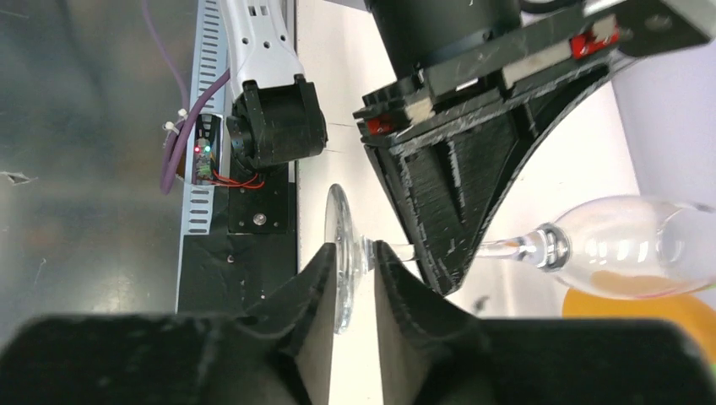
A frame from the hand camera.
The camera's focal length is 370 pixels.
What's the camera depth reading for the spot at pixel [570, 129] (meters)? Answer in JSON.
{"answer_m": 0.696}

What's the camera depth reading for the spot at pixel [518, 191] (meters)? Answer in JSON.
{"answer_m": 0.603}

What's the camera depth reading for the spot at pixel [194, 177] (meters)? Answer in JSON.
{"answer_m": 0.421}

